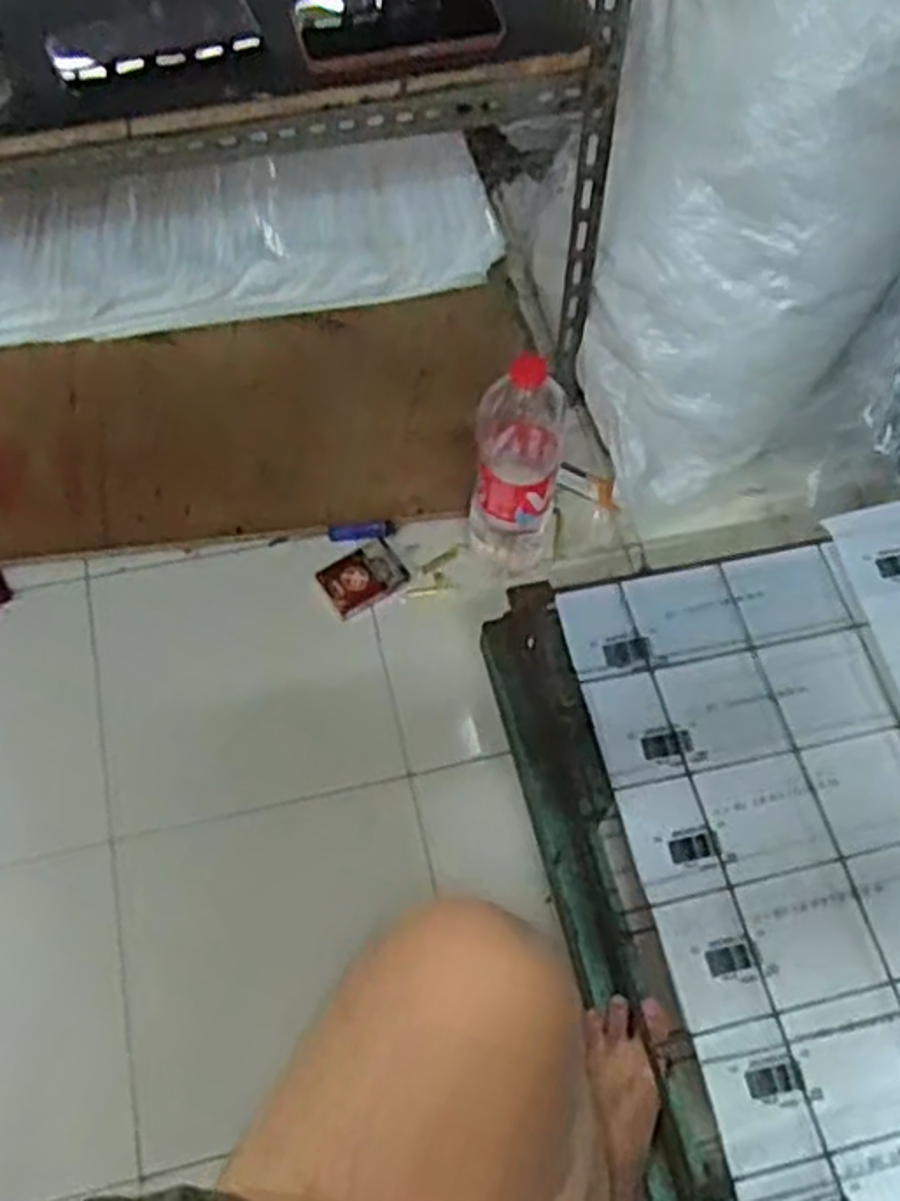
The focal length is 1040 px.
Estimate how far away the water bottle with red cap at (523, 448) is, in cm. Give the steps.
Edges: (525, 351), (507, 572)
Physical size ~ 22.3 cm
Apparent size = sqrt((525 - 507)**2 + (572 - 351)**2) = 222 px
Distance from the camera = focal length * physical size / apparent size = 1040 * 22.3 / 222 = 104.5 cm
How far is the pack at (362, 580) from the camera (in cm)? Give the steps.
Edges: (327, 600), (399, 557)
Physical size ~ 9.2 cm
Apparent size = sqrt((399 - 327)**2 + (600 - 557)**2) = 84 px
Distance from the camera = focal length * physical size / apparent size = 1040 * 9.2 / 84 = 113.9 cm
